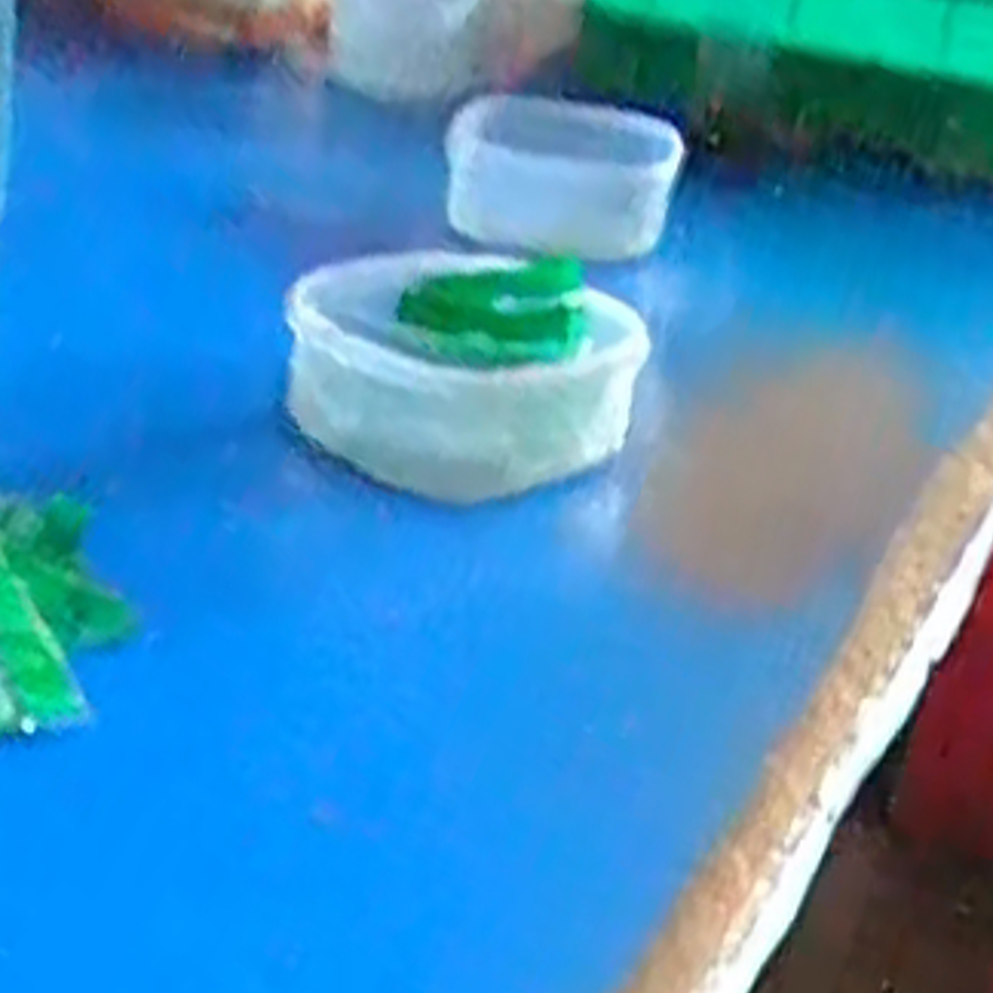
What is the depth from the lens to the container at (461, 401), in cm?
104.1
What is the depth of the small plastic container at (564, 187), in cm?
142.2
